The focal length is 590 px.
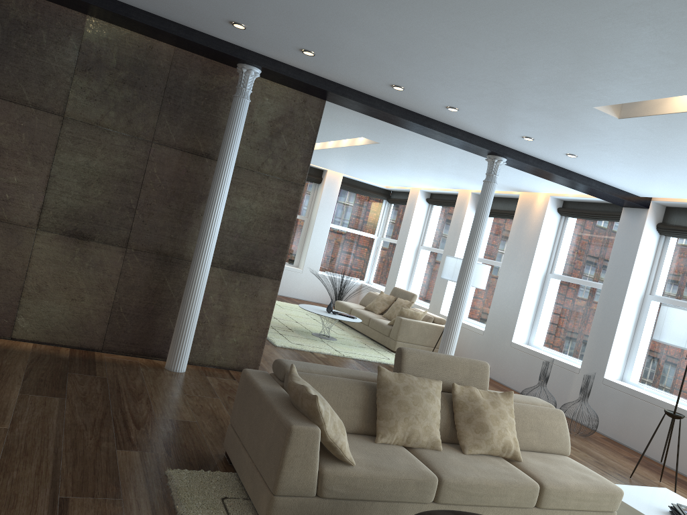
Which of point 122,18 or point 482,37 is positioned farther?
point 122,18

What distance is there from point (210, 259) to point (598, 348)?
17.1ft

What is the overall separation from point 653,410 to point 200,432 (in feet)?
17.6

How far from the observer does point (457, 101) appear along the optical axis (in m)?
5.25

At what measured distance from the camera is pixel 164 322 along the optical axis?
5.72m

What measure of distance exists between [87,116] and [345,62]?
2.31 meters

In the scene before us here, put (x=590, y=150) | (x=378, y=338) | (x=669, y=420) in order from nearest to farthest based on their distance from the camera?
(x=590, y=150) → (x=669, y=420) → (x=378, y=338)

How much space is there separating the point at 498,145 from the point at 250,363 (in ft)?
11.6

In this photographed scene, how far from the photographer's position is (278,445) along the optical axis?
3.10m

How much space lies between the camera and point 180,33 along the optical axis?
504 centimetres

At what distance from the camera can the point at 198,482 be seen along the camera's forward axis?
11.1ft

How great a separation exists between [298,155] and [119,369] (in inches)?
104

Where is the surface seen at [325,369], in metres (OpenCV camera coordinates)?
(-0.12, 0.75, 3.98)

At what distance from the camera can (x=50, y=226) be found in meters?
5.22

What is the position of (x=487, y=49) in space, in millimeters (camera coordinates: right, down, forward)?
(935, -1354, 3867)

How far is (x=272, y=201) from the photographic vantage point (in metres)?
5.99

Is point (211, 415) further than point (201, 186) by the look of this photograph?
No

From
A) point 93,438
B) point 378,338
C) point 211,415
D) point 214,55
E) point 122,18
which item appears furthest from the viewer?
point 378,338

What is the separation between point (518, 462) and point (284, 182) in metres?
3.42

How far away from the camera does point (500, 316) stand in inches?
376

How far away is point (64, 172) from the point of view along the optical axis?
521cm

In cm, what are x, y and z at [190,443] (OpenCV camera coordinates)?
(-102, 124, 396)

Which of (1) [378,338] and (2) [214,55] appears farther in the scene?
(1) [378,338]
